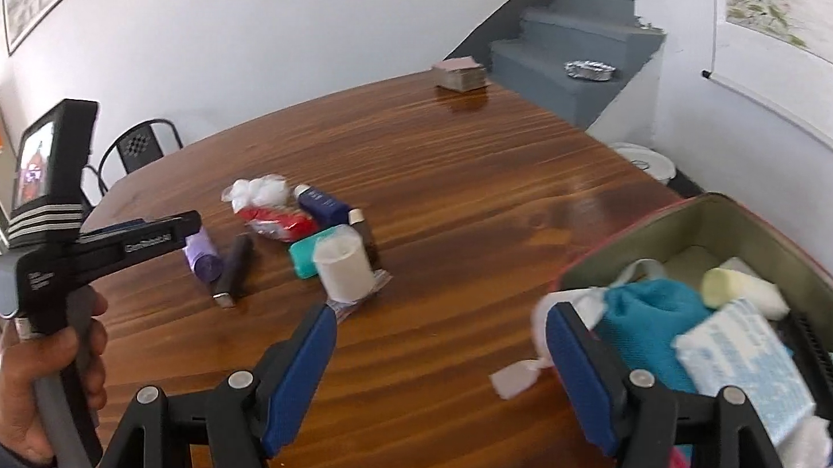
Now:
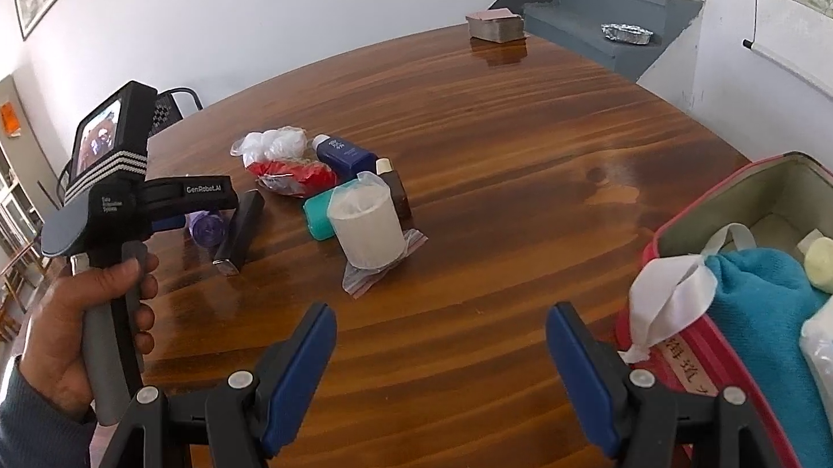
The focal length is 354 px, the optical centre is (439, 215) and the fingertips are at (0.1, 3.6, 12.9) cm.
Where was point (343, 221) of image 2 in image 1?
[324, 265]
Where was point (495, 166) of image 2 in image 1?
[452, 214]
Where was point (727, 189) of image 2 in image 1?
[636, 231]
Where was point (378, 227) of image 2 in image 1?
[352, 269]
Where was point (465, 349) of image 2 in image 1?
[423, 362]
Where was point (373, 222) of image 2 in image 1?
[348, 265]
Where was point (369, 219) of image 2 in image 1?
[345, 263]
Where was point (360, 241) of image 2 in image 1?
[337, 280]
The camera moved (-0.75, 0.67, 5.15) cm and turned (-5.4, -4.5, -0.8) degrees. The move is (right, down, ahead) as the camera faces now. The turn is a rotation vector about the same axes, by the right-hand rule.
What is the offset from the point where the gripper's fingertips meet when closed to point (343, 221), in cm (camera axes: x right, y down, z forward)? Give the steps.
In image 1: (324, 265)
Lens distortion: too large to triangulate
Depth by eye ≈ 18.5 cm
Right of the camera ≈ -5.2 cm
Down from the camera ≈ 0.3 cm
Offset = (right, down, depth) − fingertips = (-5.2, 0.3, 18.5) − (0.1, 3.6, 12.9) = (-5.3, -3.3, 5.6) cm
Would closing now pinch that exact spot? no
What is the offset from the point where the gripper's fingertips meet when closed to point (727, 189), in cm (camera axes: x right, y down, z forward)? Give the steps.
In image 1: (636, 231)
Lens distortion: too large to triangulate
Depth by eye ≈ 13.6 cm
Right of the camera ≈ 14.7 cm
Down from the camera ≈ -1.3 cm
Offset = (right, down, depth) − fingertips = (14.7, -1.3, 13.6) − (0.1, 3.6, 12.9) = (14.6, -4.9, 0.7) cm
Would closing now pinch that exact spot? no
